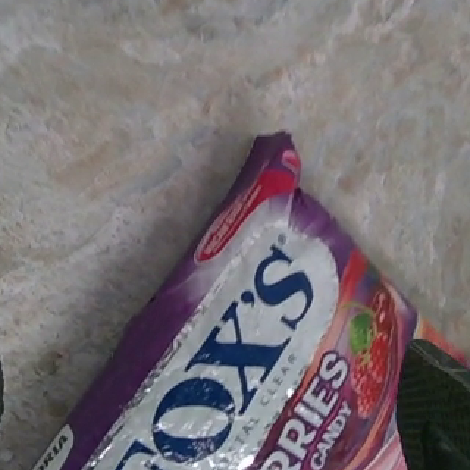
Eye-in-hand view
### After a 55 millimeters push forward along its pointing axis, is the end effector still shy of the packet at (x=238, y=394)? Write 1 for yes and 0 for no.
0

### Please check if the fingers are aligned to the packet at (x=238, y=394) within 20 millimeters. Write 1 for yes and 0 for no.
0

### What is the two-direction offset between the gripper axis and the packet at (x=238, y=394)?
right: 10 millimeters, then down: 39 millimeters

